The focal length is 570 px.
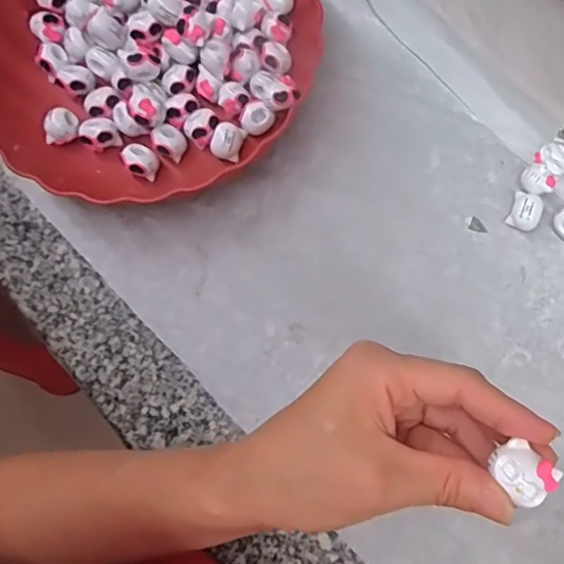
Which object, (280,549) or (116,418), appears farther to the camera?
(116,418)

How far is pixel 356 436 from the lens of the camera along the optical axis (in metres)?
0.21

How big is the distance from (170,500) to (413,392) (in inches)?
4.44

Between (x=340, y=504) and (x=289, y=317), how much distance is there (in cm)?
19.7

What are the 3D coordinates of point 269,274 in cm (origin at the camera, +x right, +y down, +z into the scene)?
(-0.3, -0.5, 41.0)

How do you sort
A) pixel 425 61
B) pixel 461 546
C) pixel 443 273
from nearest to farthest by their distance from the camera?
pixel 461 546 < pixel 443 273 < pixel 425 61

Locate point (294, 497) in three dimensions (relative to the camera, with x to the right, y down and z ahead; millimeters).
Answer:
(7, 80, 216)

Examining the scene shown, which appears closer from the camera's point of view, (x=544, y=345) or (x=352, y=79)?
(x=544, y=345)

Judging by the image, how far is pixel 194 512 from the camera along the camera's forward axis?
9.56 inches

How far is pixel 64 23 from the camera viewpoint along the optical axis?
479 millimetres

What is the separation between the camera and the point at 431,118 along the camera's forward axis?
0.42 metres

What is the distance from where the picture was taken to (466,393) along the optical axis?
21.6 centimetres

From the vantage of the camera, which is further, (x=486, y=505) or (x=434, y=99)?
(x=434, y=99)

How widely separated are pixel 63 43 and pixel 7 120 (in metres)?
0.08

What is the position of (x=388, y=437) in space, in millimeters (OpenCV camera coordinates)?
(43, 61, 218)

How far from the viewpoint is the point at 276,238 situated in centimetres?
41.7

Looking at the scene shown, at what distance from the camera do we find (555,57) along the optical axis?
0.39m

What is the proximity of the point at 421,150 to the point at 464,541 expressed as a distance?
0.27 metres

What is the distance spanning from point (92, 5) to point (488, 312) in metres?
0.36

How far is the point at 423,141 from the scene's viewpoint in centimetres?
41.3

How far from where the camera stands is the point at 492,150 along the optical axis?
15.71 inches

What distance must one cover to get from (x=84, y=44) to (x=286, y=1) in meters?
0.16

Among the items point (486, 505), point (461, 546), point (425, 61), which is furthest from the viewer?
point (425, 61)
